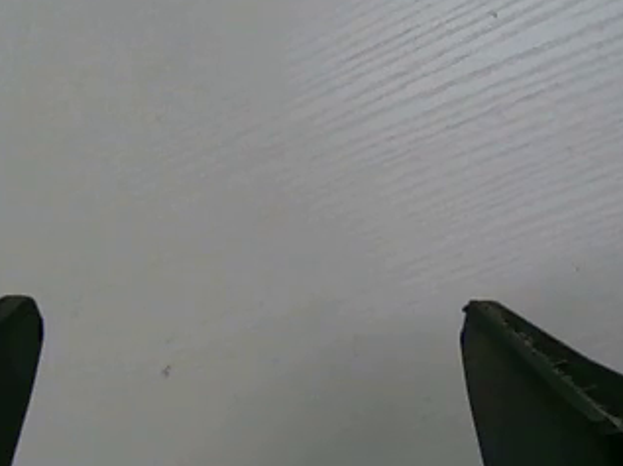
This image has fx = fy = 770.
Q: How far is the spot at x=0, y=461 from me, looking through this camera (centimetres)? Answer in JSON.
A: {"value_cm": 13}
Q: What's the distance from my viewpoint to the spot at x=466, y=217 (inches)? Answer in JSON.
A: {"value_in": 11}
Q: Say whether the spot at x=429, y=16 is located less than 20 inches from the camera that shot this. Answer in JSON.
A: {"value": true}
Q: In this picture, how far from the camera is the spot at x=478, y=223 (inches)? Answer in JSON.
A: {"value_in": 11}
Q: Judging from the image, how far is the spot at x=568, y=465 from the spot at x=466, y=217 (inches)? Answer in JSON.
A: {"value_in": 8}
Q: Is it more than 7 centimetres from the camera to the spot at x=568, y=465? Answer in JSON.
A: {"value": true}
